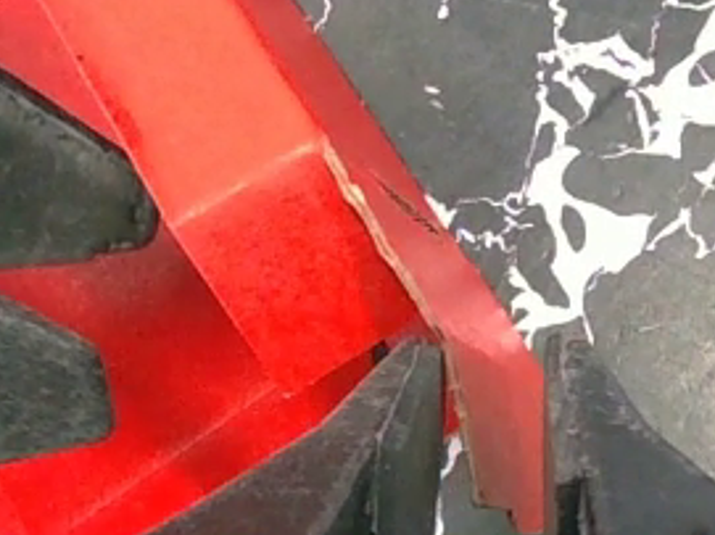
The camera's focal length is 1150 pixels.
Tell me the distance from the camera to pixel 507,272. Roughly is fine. 227 millimetres
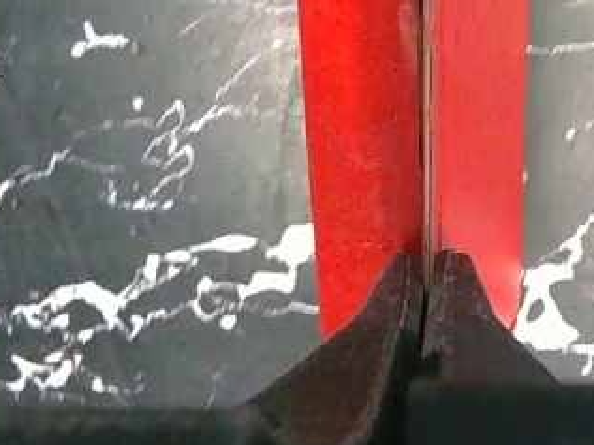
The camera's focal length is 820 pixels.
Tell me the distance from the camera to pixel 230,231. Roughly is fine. 252 millimetres
